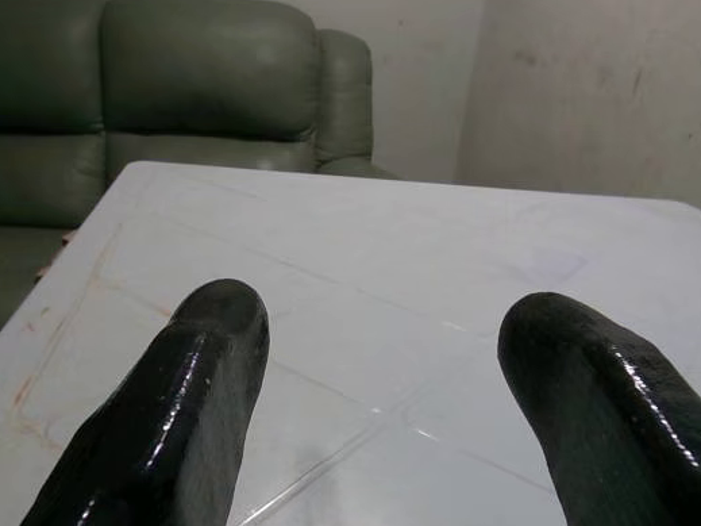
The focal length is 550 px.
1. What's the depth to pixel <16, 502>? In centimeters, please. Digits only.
21.2
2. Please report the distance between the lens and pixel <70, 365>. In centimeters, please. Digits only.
29.3
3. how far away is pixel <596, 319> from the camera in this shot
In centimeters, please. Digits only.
8.4
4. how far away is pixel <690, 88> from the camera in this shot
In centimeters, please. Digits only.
89.3
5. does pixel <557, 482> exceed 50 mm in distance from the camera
yes
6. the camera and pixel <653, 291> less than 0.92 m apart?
yes
